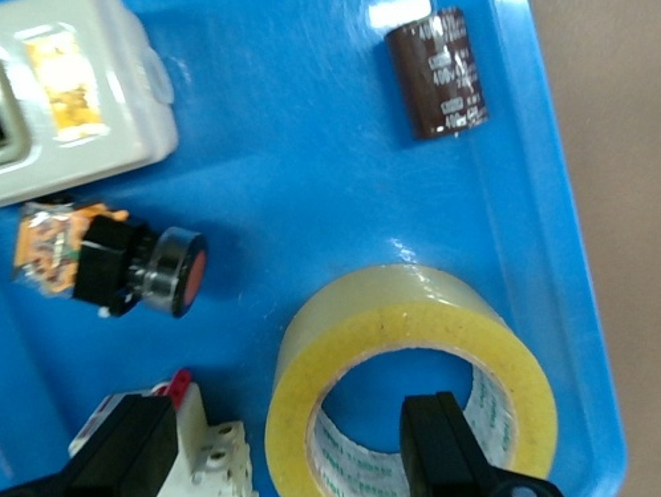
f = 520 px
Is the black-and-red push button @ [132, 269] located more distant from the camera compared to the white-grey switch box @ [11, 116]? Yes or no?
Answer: yes
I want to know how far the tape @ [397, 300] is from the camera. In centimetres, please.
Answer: It's about 19.0 centimetres away.
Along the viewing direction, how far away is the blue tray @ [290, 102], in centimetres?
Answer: About 20.6 centimetres from the camera.
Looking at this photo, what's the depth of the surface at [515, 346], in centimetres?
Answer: Depth: 19.0 centimetres.
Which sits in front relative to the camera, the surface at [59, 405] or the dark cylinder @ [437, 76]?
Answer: The dark cylinder @ [437, 76] is in front.
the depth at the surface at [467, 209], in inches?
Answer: Estimated at 8.7 inches.
